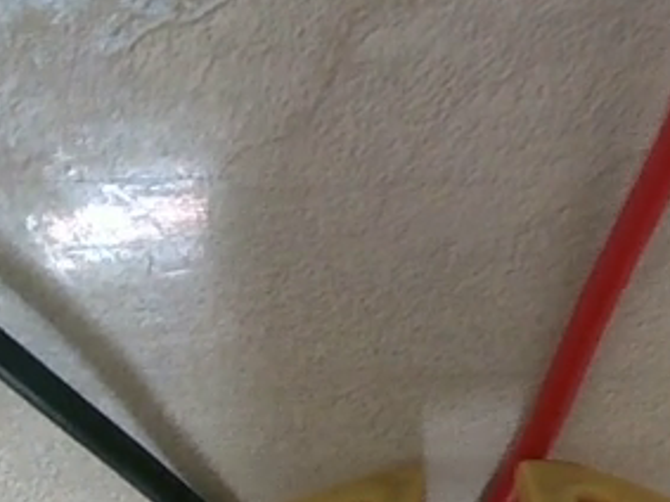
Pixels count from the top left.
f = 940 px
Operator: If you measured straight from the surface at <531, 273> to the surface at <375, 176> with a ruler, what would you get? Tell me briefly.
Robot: roughly 0.7in
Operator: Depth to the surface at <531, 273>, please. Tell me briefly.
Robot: About 3.2in from the camera.
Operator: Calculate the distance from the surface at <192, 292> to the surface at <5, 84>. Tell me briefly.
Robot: Looks like 0.9in.
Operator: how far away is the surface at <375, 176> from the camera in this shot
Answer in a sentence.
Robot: It's 3.0in away.
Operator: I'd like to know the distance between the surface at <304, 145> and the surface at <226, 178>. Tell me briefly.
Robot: approx 0.3in
